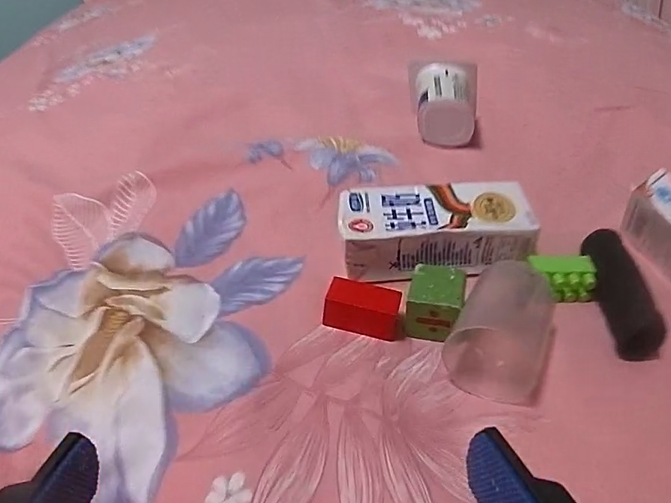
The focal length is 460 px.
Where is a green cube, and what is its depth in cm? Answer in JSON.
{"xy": [436, 289], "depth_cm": 23.2}
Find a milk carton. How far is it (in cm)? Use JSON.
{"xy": [457, 224], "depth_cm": 25.3}
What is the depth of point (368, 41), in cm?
54.6
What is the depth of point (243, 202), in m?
0.333
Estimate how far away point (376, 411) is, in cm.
21.1
